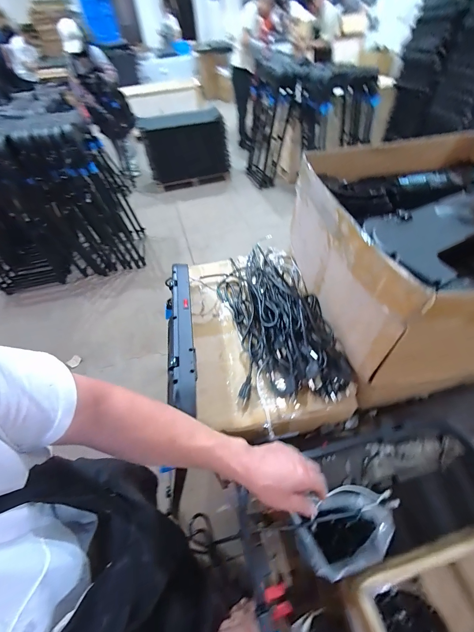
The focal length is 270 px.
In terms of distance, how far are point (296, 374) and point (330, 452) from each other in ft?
0.553

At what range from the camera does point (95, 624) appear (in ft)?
0.953

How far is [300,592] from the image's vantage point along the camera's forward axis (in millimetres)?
581

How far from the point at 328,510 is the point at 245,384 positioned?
0.969 ft

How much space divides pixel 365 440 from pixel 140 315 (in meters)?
1.882

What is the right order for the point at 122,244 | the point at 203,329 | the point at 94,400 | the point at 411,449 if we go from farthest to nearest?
the point at 122,244, the point at 203,329, the point at 411,449, the point at 94,400

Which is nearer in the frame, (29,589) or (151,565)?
(29,589)

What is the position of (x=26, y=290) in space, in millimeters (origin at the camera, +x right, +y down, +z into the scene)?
(-1822, -220, 2355)

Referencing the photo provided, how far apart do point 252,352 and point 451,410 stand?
46.2 centimetres

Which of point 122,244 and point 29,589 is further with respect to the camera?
point 122,244

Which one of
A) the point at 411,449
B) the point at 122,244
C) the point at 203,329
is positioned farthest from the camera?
the point at 122,244

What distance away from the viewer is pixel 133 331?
2.013m

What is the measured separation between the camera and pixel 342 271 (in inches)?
23.45

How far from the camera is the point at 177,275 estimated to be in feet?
2.362

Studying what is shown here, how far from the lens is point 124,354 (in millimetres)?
1848

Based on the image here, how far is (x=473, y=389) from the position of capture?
25.83 inches

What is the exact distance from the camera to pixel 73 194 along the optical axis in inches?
74.95

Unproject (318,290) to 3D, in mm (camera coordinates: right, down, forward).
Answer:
(210, -66, 705)

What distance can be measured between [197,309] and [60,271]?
221.6 cm

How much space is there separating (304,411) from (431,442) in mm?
282

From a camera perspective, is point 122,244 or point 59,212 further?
point 122,244

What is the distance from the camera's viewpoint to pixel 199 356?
67.5cm

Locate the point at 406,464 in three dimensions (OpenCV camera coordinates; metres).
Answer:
(0.360, 0.316, 0.579)
